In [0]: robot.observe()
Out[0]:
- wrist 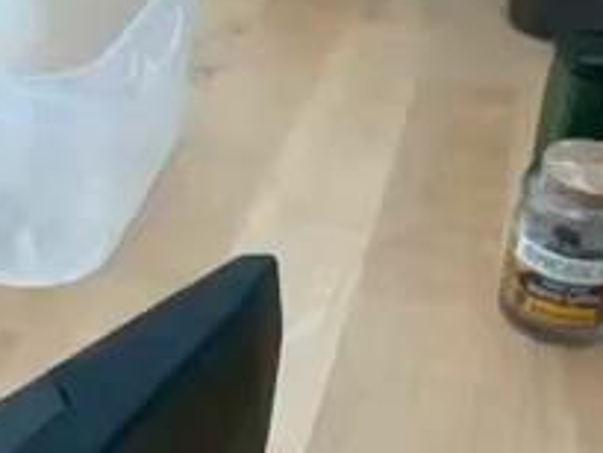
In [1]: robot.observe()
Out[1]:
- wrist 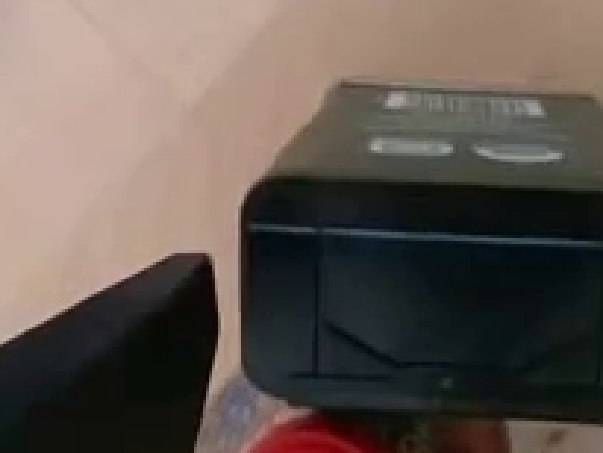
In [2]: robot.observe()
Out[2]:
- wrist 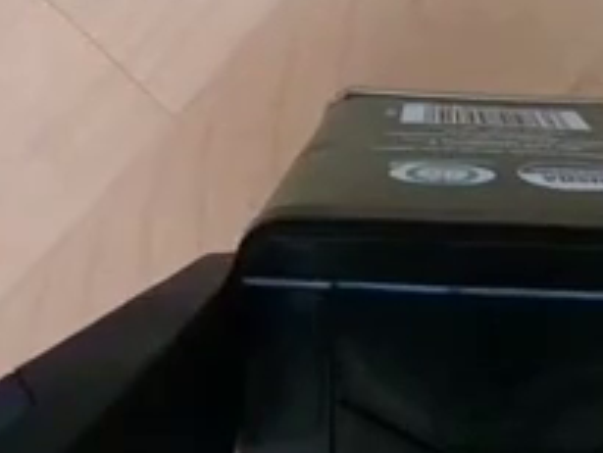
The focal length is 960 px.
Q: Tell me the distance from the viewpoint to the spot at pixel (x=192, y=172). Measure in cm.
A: around 17.7 centimetres
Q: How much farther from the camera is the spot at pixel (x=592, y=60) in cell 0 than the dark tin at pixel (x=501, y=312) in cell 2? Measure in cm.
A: 20.9 centimetres
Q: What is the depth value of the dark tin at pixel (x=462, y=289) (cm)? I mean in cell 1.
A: around 11.6 centimetres
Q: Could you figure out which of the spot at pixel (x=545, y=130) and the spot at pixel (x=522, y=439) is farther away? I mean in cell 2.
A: the spot at pixel (x=545, y=130)
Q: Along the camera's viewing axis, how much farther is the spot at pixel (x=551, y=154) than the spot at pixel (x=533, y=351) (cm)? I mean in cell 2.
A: around 3.0 centimetres
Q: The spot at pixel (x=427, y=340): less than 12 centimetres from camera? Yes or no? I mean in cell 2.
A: yes
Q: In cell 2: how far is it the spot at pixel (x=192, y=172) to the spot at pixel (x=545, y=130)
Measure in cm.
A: around 6.9 centimetres
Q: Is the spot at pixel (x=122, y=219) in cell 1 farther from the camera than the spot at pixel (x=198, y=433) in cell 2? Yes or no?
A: yes
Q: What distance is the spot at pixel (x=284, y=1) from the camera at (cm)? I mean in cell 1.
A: around 19.1 centimetres
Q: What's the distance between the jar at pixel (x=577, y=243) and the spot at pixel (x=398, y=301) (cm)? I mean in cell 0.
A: around 6.6 centimetres
